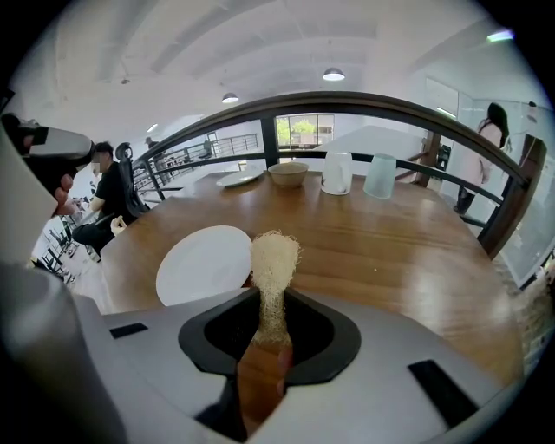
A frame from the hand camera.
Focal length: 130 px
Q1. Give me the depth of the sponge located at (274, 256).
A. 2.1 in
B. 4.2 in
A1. B.

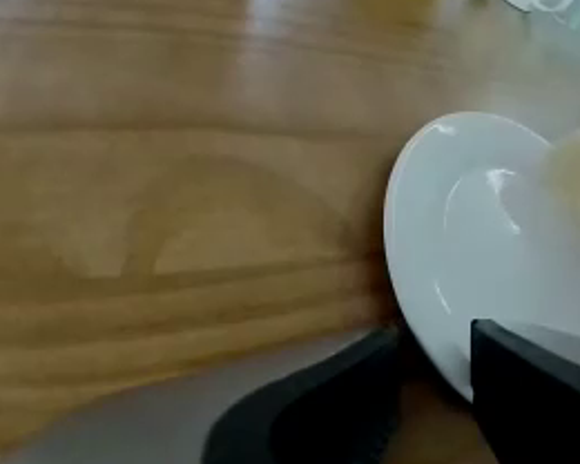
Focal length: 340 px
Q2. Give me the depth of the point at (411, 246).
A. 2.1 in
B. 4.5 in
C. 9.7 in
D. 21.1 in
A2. B.

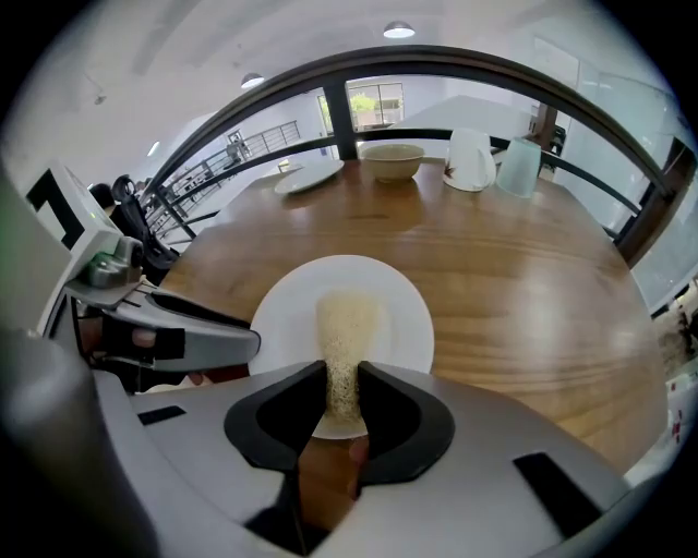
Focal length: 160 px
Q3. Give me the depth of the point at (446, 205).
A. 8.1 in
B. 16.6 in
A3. A.

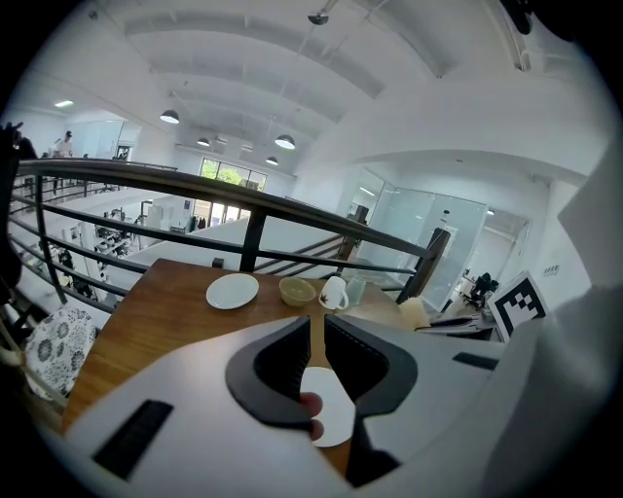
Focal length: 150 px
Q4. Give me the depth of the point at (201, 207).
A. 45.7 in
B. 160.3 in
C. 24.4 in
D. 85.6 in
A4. B.

